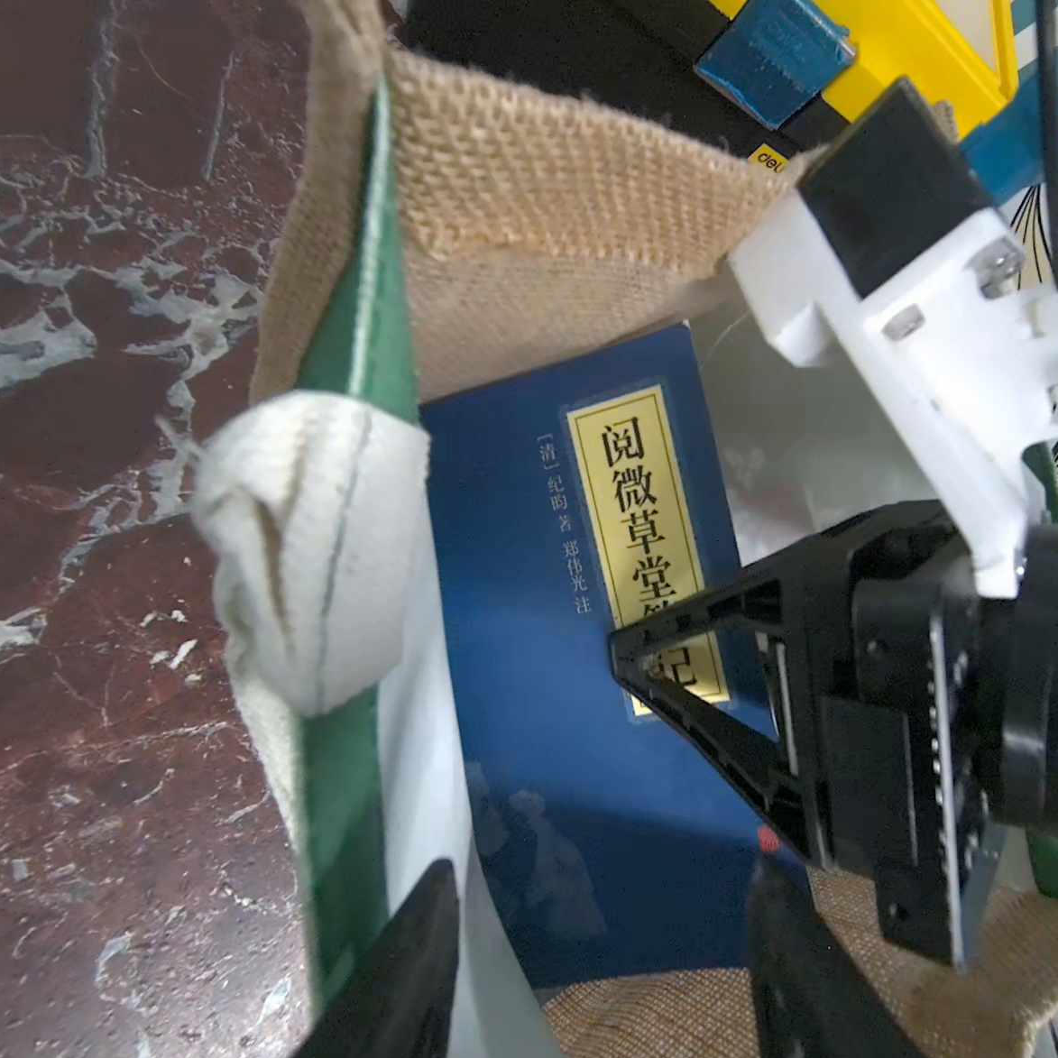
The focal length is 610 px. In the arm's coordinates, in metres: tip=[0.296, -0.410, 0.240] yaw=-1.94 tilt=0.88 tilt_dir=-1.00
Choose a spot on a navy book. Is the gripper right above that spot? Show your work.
Navy book: pixel (536, 703)
Going straight down, the gripper lands at: (315, 747)
Offset right in the picture ≈ 0.036 m
Offset up in the picture ≈ 0.021 m
Picture right, in the arm's axes = (cos(yaw), sin(yaw)) = (cos(-1.94), sin(-1.94)) = (-0.361, -0.933)
Picture up, in the arm's axes = (-sin(yaw), cos(yaw)) = (0.933, -0.361)
Move = offset right × picture right + offset up × picture up = 0.036 × (-0.361, -0.933) + 0.021 × (0.933, -0.361) = (0.007, -0.041) m
New position = tip + move = (0.296, -0.410) + (0.007, -0.041) = (0.303, -0.451) m
Distance to move = √(0.007² + (-0.041)²) = 0.042 m
Lined up (within 0.02 m)? 0.042 ≥ 0.02, so no
